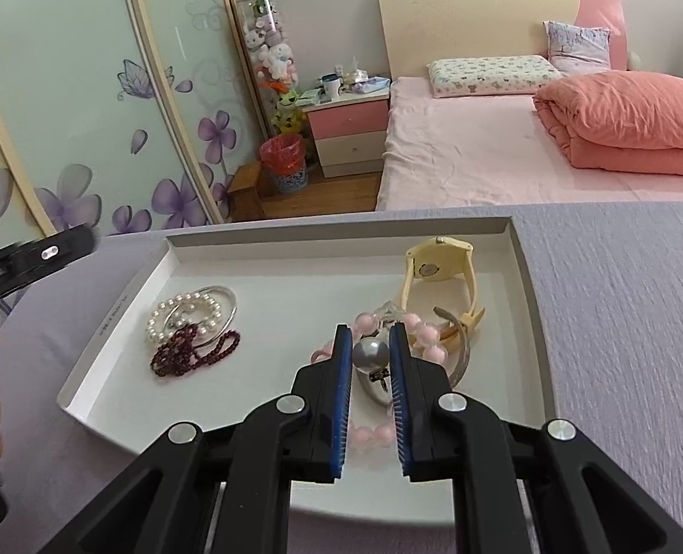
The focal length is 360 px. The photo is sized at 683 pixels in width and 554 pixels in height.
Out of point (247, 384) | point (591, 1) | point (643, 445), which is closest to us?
point (643, 445)

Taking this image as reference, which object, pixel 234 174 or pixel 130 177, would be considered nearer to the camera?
pixel 130 177

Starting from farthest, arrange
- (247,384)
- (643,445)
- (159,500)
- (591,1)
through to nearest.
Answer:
(591,1) → (247,384) → (643,445) → (159,500)

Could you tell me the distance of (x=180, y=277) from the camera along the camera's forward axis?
0.33m

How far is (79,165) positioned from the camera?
926 mm

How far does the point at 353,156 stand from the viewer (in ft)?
6.19

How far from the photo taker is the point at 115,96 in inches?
40.59

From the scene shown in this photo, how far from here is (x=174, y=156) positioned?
4.618ft

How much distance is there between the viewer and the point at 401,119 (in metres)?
1.35

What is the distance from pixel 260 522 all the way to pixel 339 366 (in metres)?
0.05

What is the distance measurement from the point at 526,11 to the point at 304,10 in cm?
128.4

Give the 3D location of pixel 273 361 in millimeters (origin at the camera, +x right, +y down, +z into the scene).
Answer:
(-47, 58, 236)

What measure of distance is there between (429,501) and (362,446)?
4.7cm

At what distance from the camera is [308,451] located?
67 millimetres

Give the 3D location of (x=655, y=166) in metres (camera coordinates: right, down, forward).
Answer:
(0.921, -0.306, 0.698)

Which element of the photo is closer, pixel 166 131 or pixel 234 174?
pixel 166 131

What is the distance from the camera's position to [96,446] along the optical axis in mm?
204

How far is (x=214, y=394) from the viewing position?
0.23m

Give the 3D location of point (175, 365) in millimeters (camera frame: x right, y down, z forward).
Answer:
(-125, 68, 241)

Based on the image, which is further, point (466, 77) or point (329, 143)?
point (329, 143)

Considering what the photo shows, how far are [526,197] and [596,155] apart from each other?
0.987ft

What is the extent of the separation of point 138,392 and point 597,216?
1.394ft

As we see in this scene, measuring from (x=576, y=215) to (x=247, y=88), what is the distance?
85.34 inches
